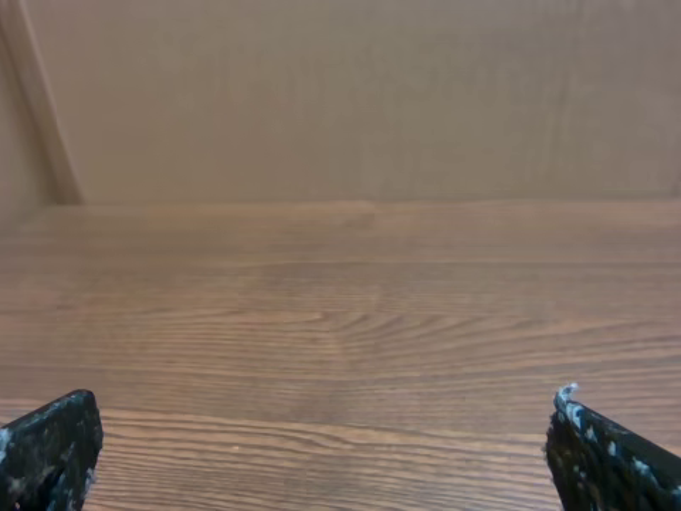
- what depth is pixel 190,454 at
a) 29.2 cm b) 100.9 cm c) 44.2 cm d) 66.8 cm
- a) 29.2 cm
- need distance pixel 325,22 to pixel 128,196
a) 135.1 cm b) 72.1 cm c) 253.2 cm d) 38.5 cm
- d) 38.5 cm
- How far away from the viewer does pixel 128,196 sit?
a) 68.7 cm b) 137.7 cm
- a) 68.7 cm
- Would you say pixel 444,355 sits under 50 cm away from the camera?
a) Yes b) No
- a) Yes
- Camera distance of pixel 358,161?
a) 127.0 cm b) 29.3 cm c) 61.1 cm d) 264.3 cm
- c) 61.1 cm
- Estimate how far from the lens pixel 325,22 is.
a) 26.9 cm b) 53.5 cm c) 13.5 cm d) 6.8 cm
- b) 53.5 cm
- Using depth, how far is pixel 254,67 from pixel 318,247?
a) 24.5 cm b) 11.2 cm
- a) 24.5 cm
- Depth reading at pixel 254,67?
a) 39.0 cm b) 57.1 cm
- b) 57.1 cm
